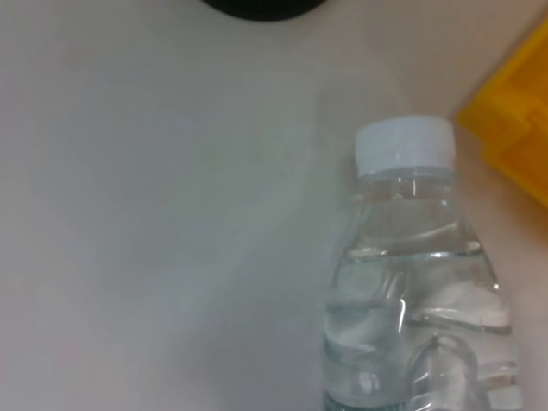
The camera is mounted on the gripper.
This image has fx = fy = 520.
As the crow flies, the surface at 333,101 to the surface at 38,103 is 0.112 m.
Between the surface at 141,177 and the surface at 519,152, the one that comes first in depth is the surface at 519,152.
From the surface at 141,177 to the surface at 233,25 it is 0.070 m.
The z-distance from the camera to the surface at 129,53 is 0.204 m.
